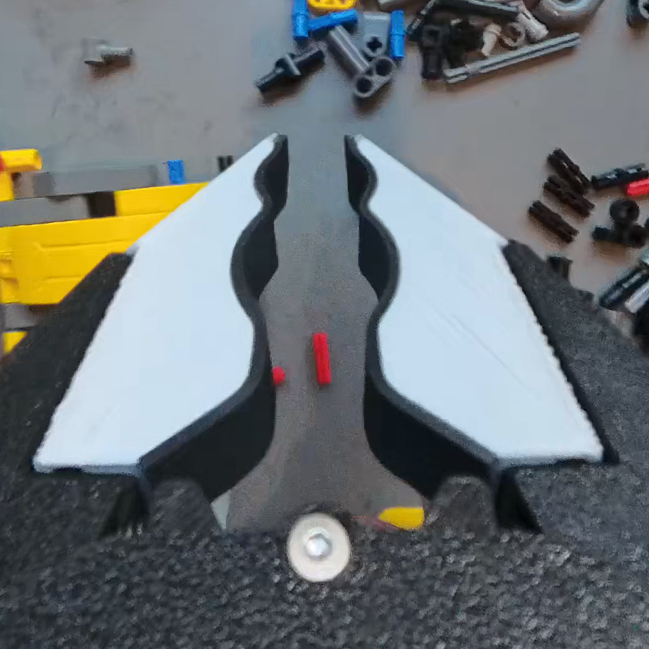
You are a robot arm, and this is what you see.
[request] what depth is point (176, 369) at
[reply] approx. 7.7 centimetres
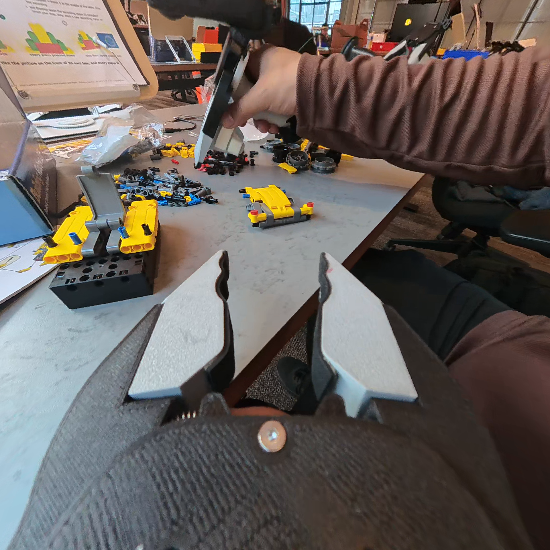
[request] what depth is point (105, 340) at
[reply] approx. 15.2 centimetres
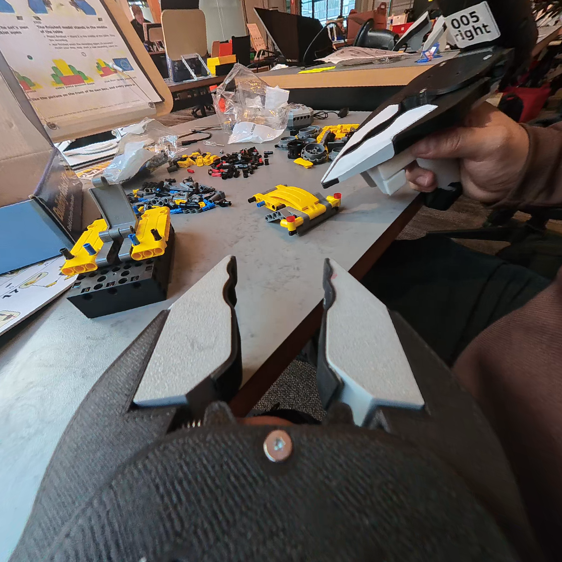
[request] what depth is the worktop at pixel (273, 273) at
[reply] approx. 19.3 centimetres
